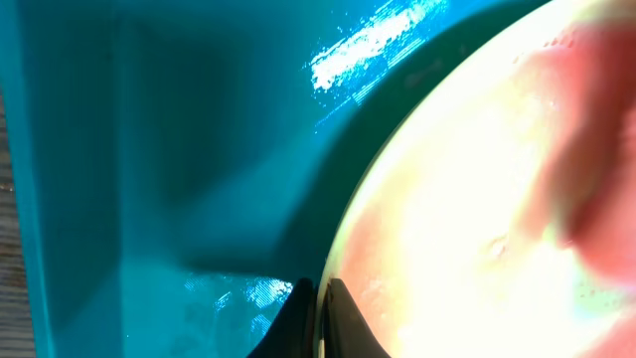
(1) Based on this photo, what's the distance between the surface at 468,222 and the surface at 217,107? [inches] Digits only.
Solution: 3.4
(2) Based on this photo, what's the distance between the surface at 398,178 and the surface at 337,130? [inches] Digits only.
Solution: 0.9
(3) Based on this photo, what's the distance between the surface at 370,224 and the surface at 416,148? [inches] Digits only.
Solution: 1.1
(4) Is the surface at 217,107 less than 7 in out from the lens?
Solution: Yes.
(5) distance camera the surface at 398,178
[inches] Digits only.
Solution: 3.8
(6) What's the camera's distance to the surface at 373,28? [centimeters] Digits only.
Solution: 8.5
